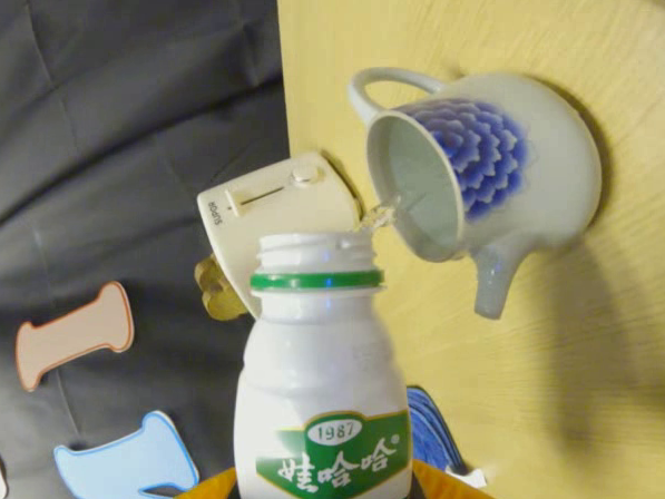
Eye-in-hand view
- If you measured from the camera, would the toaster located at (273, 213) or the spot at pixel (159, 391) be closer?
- The toaster located at (273, 213).
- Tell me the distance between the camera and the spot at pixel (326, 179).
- 38.1 cm.
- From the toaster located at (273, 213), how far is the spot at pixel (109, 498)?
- 59.7 cm.
